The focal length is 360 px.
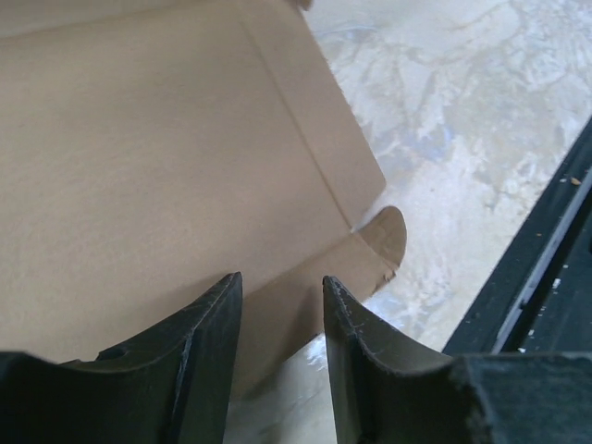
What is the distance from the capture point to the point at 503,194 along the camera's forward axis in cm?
23.3

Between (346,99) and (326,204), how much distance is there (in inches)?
2.53

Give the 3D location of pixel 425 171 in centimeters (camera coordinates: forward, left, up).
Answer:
(21.0, -7.2, 3.1)

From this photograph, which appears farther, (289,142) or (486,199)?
(486,199)

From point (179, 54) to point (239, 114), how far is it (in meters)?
0.036

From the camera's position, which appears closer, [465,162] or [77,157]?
[77,157]

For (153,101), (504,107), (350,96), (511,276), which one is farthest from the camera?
(504,107)

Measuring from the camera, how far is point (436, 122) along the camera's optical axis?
22.2cm

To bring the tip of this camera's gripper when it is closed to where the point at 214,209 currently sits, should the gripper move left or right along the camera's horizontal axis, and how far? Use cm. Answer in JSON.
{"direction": "left", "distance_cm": 2.9}

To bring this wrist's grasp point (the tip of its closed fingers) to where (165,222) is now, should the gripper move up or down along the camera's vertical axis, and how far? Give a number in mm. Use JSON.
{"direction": "up", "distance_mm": 25}

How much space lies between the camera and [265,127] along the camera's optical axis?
0.170 meters

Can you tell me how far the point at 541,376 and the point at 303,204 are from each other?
0.465 ft

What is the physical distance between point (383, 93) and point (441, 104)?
44 mm

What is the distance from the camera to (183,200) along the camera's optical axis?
0.482ft

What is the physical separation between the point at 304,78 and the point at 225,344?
0.139 metres

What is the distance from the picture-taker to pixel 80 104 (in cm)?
13.9

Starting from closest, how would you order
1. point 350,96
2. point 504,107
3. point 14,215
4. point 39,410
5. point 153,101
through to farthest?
point 39,410 → point 14,215 → point 153,101 → point 350,96 → point 504,107

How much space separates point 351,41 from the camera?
0.686 ft

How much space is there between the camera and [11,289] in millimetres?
119

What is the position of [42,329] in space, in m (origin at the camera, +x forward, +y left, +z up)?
(0.121, 0.088, -0.035)

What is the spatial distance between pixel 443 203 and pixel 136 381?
19.6 cm

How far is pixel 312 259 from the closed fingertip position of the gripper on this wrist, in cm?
2.5

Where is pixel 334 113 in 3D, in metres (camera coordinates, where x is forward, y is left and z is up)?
(0.191, -0.017, 0.059)

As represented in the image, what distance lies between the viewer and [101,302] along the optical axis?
129 mm

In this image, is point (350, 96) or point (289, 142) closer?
point (289, 142)

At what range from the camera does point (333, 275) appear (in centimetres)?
17.1

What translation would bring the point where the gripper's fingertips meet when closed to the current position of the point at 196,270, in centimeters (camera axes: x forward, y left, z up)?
(-0.4, 3.4, 0.6)
